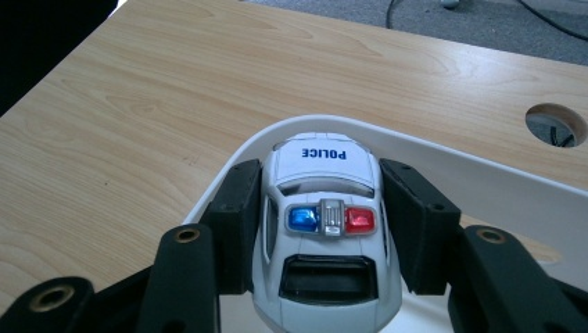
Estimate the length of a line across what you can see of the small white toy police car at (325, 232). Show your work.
Physical size ≈ 3.6 cm
Edges: (258, 232), (388, 232)
Size in pixels = 388 - 258 = 130 px
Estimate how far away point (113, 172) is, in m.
0.292
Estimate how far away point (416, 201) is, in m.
0.075
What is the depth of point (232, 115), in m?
0.313
